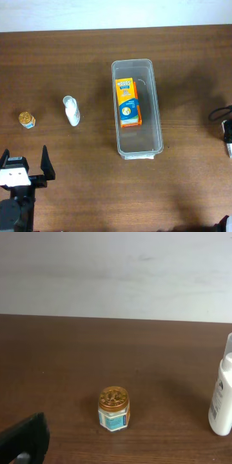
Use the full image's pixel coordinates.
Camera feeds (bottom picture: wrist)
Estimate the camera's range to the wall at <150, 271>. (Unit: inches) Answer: 22.1 in
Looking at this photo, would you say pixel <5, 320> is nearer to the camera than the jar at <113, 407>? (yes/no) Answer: no
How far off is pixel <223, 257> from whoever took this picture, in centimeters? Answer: 50.3 cm
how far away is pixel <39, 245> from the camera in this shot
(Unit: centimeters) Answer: 59.3 cm
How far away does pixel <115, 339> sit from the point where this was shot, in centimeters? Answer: 52.8 cm
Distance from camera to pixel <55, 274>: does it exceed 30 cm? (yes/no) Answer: yes
